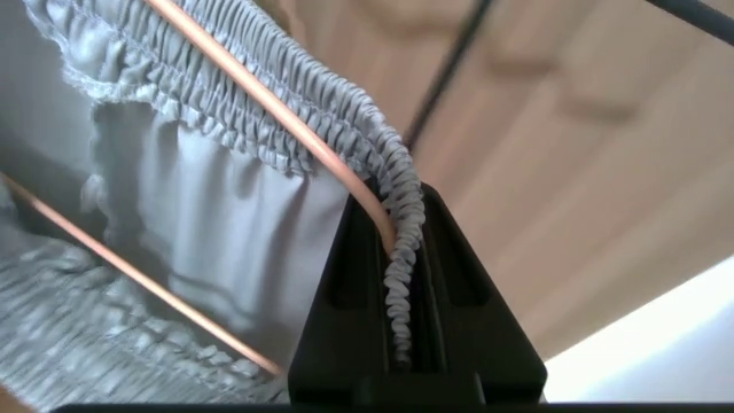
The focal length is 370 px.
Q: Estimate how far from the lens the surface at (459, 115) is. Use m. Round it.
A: approx. 0.73 meters
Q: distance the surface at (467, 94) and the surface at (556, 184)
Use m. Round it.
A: approx. 0.29 meters
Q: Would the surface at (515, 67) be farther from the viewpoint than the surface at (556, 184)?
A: no
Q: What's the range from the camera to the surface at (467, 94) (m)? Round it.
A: approx. 0.70 meters
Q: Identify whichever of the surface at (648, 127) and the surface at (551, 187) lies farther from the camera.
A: the surface at (551, 187)
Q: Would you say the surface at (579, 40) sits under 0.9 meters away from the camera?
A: yes
